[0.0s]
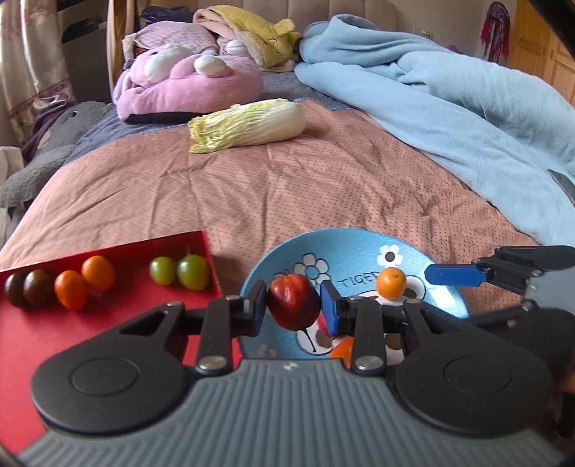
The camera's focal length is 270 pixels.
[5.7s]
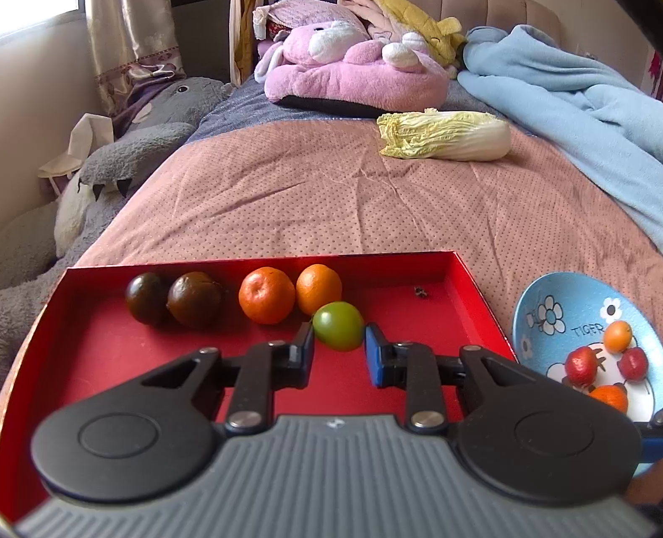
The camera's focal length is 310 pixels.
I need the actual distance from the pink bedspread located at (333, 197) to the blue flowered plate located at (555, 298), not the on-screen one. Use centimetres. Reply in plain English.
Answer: That's roughly 25.1 centimetres.
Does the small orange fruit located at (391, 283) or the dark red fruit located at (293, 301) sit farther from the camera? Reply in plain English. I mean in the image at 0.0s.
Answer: Looks like the small orange fruit.
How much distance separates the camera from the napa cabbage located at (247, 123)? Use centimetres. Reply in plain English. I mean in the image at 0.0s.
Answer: 42.3 centimetres, roughly.
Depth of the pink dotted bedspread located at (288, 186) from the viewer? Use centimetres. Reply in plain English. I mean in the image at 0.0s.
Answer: Depth: 35.9 centimetres.
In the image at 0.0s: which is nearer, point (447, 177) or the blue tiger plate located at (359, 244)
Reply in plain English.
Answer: The blue tiger plate located at (359, 244) is closer to the camera.
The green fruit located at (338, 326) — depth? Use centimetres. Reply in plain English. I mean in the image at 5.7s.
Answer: 14.7 centimetres, roughly.
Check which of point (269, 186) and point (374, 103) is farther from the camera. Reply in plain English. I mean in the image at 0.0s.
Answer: Probably point (374, 103).
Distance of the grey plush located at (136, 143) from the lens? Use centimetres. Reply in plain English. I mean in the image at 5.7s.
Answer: 62.8 centimetres or so.
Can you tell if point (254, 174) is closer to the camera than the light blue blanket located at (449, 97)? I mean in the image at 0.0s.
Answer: yes
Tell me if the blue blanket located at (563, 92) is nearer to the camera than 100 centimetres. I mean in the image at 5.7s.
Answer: yes
